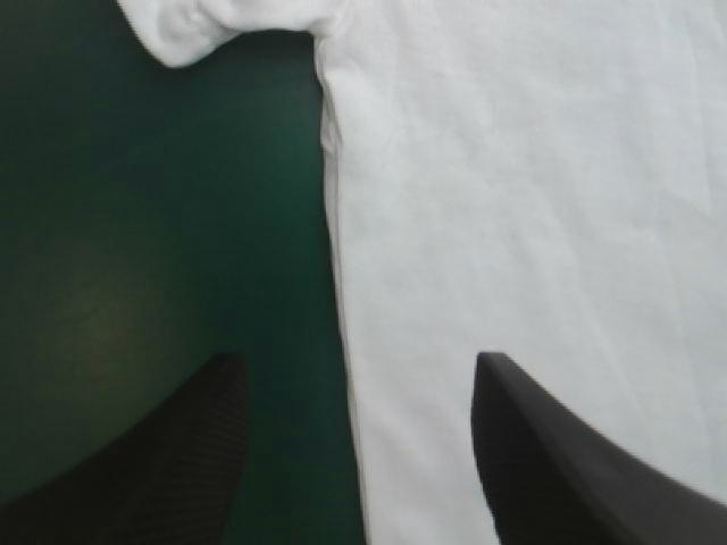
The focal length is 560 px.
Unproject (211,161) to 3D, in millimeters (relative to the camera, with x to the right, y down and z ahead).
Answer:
(-52, -29, 197)

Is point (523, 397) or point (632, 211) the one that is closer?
point (523, 397)

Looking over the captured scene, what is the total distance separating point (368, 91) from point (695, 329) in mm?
147

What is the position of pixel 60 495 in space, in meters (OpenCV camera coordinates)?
(-0.036, 0.030, 0.068)

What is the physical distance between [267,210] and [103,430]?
0.322 ft

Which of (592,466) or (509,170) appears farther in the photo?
(509,170)

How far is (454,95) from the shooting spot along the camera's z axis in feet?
0.62

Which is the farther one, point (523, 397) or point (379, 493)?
point (379, 493)

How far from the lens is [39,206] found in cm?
19.5

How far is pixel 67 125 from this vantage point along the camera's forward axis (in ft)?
0.63

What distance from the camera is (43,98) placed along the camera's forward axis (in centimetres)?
19.2

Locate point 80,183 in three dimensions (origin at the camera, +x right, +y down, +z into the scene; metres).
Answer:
(-0.096, -0.021, 0.195)

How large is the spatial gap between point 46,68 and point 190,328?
0.10 meters

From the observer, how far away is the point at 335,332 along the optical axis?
0.20 meters

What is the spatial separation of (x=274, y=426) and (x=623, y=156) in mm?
157

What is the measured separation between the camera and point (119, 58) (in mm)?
192

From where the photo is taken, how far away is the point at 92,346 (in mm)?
200

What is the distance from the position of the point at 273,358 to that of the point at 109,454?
12.5 centimetres

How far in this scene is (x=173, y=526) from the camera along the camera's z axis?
0.08 meters

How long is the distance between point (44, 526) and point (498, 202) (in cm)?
16.7

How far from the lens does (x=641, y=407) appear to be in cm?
20.9
